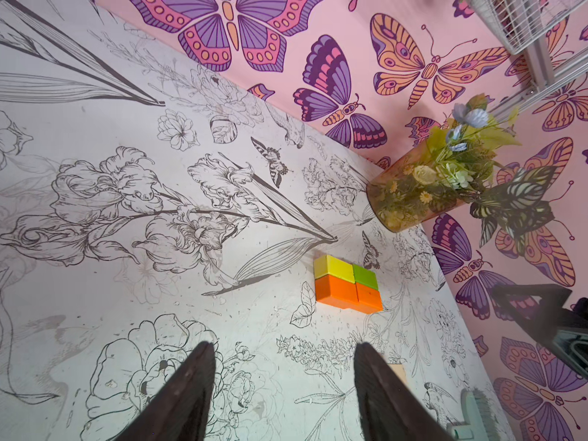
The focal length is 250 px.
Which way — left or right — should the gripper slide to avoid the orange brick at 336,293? left
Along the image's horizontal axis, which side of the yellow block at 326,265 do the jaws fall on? left
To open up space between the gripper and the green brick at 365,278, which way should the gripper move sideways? left
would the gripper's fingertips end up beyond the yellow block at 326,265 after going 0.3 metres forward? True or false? true
